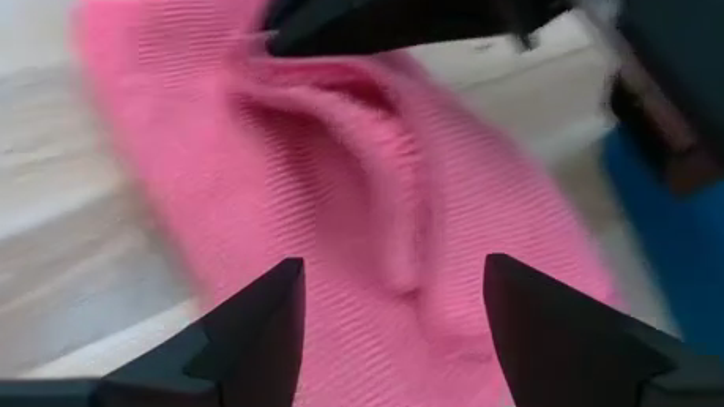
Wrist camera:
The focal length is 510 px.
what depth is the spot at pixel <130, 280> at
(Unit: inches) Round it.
Roughly 5 inches from the viewpoint.
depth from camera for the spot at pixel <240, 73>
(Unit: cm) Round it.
Estimated at 16 centimeters.
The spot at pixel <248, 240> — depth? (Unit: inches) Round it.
6 inches, roughly.
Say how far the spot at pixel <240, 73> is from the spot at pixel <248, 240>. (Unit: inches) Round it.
I'd say 2 inches.
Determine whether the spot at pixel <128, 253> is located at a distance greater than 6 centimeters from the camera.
yes
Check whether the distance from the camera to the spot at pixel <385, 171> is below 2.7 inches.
no
